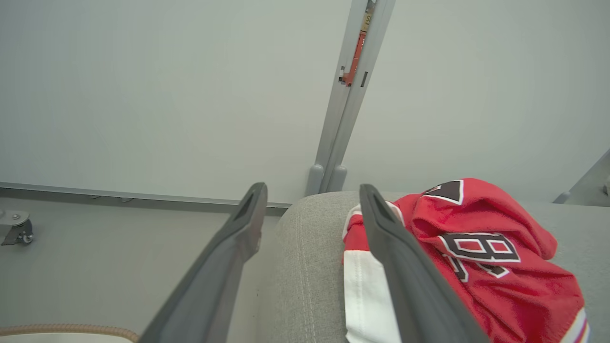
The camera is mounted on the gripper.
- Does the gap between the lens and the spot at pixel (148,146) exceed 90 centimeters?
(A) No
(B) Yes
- (A)
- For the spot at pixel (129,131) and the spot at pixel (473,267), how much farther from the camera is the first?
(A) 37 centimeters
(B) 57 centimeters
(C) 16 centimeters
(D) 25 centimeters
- (A)
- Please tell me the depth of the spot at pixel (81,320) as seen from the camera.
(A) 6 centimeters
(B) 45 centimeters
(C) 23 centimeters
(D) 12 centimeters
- (B)
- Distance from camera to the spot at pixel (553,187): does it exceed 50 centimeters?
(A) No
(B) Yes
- (B)
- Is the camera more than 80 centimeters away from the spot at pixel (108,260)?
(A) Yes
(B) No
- (B)
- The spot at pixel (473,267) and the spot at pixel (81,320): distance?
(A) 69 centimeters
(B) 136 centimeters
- (A)
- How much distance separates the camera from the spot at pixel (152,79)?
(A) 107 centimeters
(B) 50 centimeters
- (B)
